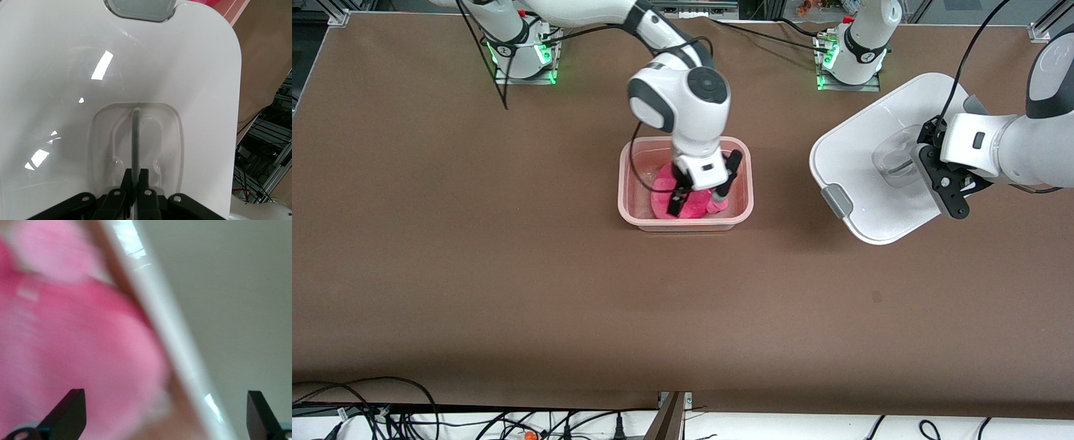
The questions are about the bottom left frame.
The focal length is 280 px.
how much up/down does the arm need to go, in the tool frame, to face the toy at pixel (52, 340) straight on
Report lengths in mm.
18 millimetres up

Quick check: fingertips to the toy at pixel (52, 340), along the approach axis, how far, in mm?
62 millimetres

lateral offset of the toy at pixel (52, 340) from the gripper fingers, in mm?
99 millimetres to the left

